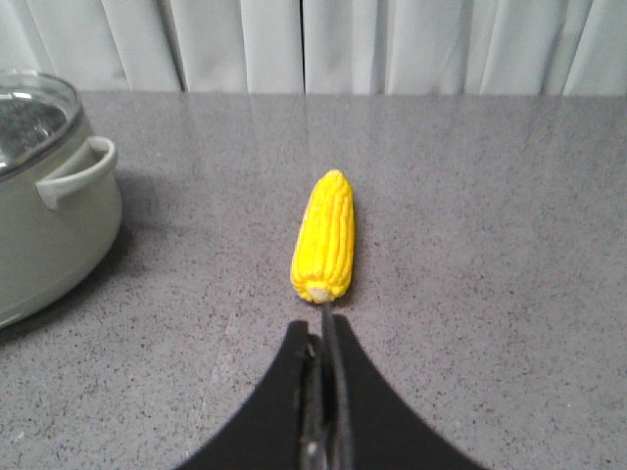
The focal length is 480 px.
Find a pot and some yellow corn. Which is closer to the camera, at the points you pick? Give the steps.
Pot: pixel (60, 193), depth: about 35.6 cm
Yellow corn: pixel (325, 245), depth: about 40.3 cm
Compare the depths: 35.6 < 40.3
Closer to the camera: pot
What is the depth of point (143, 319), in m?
0.41
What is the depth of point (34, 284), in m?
0.37
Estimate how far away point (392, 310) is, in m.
0.41
